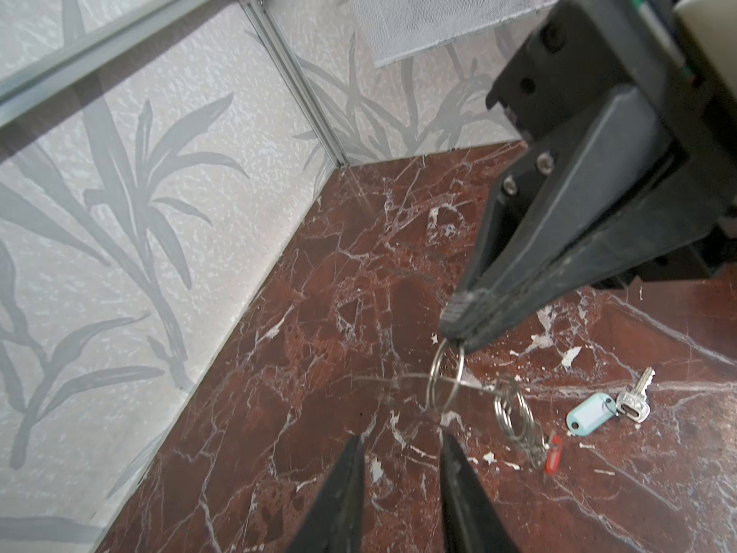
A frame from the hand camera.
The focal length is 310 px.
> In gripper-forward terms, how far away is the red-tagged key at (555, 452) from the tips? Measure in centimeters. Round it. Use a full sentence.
Only counting the approach direction, the red-tagged key at (555, 452) is forward of the fingertip plane by 13cm.
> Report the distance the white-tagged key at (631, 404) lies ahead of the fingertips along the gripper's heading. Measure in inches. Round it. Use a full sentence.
Only counting the approach direction, the white-tagged key at (631, 404) is forward of the fingertip plane by 6in.
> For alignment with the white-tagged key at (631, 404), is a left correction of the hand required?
nope
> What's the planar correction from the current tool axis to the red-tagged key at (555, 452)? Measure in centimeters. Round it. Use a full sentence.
The in-plane displacement from the gripper axis to the red-tagged key at (555, 452) amounts to 15cm right and 18cm down.
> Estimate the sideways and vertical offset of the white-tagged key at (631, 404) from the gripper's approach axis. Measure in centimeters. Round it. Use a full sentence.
Aligning the claw with the white-tagged key at (631, 404) in the tool frame takes 22cm right and 14cm down.
